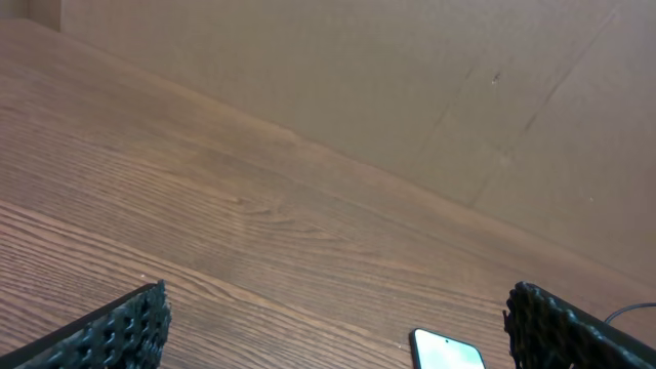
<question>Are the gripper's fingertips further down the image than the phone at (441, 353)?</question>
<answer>Nope</answer>
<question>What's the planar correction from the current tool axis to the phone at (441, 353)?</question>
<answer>10.5 cm right and 20.5 cm down</answer>
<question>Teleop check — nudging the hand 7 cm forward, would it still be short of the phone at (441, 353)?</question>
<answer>Yep</answer>
